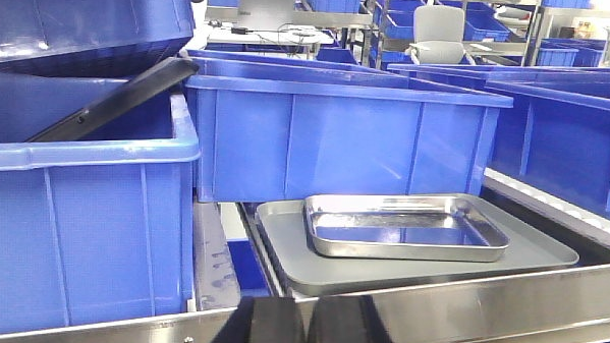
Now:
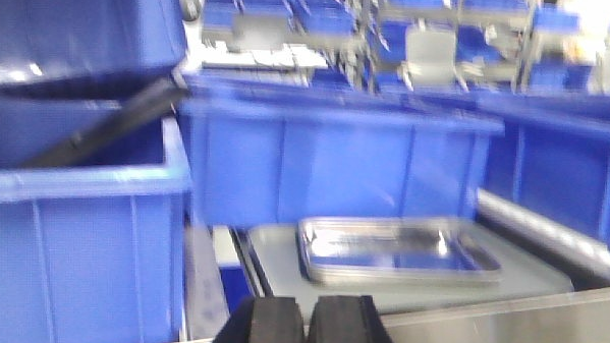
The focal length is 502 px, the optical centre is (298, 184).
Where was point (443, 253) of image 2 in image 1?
[449, 228]
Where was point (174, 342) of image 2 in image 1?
[184, 312]
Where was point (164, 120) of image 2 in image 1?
[172, 97]
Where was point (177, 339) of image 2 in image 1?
[187, 308]
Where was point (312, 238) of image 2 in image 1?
[319, 213]
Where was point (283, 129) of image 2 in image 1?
[291, 104]
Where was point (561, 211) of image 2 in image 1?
[569, 186]
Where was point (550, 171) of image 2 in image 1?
[558, 146]
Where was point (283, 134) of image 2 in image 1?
[291, 109]
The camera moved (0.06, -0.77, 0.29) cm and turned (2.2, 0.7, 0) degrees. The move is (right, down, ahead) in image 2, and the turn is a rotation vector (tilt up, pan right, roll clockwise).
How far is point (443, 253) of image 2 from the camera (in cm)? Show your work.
Match in image 1: (449, 228)
Lens distortion: small
Without the rotation = (449, 228) rotated by (-2.2, -0.7, 0) degrees = (443, 247)
Parallax in y = 247 - 253 = -6 px, too small to triangulate
Depth by eye ≈ 70.4 cm
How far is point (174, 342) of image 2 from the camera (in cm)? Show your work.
Match in image 1: (184, 312)
Lens distortion: small
Without the rotation = (184, 312) rotated by (-2.2, -0.7, 0) degrees = (176, 333)
Parallax in y = 333 - 342 = -9 px, too small to triangulate
Depth by eye ≈ 45.0 cm
